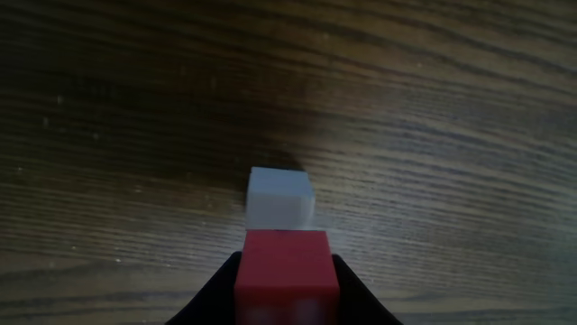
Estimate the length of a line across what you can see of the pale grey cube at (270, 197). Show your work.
Physical size ≈ 2.6 cm
Opposite edges: (246, 197), (314, 199)
Size in the image = √((314 - 246)² + (199 - 197)²) = 68 px
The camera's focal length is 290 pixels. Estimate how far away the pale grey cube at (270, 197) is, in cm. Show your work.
Distance = focal length × physical size / size in the image = 290 × 2.6 / 68 = 11.1 cm
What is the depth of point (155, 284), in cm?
15.3
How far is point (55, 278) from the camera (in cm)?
14.8
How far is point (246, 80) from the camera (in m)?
0.122
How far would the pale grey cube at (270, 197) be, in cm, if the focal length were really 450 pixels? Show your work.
Distance = focal length × physical size / size in the image = 450 × 2.6 / 68 = 17.2 cm
